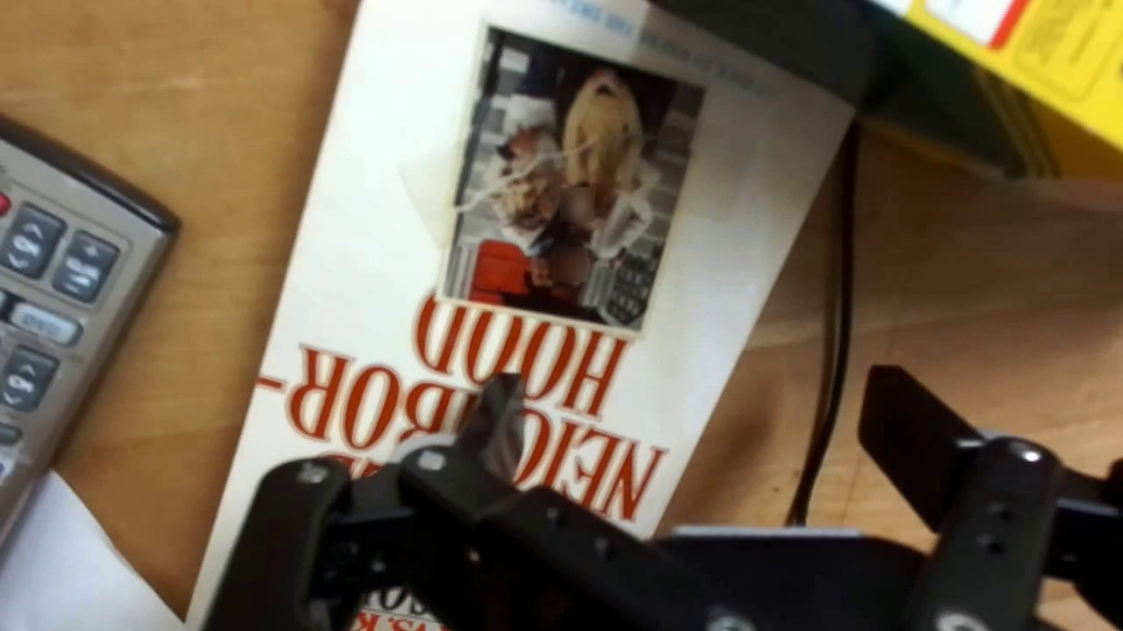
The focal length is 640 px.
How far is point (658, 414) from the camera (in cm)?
17.6
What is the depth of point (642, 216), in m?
0.159
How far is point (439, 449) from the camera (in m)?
0.115
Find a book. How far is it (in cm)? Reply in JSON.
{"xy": [575, 159], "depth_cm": 15.3}
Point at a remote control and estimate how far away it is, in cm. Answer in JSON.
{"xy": [88, 233], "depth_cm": 13.1}
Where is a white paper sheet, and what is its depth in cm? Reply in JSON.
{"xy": [72, 588], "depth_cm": 16.7}
